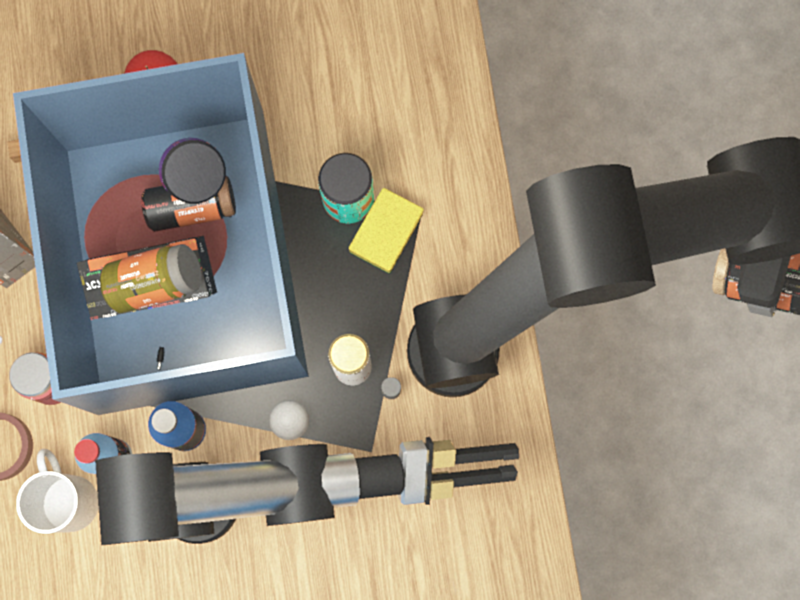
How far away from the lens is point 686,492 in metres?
2.376

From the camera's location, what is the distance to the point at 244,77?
151.7cm

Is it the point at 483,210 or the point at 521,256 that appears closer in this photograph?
the point at 521,256

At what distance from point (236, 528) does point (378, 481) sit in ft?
0.989

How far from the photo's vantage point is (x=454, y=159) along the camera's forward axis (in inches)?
67.99

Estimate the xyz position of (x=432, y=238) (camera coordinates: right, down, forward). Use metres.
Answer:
(0.047, -0.089, 1.705)

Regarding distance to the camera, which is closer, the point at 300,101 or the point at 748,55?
the point at 300,101

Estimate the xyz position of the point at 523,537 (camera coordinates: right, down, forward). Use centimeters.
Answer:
(17.0, 32.7, 162.6)

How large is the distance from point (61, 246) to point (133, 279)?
181 millimetres

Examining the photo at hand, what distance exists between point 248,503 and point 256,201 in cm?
53.2

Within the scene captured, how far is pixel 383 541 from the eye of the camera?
162.5cm

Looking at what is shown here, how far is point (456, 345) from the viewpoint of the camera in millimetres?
1455

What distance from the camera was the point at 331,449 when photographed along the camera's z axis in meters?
1.649

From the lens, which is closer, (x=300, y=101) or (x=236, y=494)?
(x=236, y=494)

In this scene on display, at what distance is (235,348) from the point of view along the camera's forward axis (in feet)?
5.481

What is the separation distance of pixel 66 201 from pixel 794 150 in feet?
3.236

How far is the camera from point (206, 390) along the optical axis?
1.611 meters
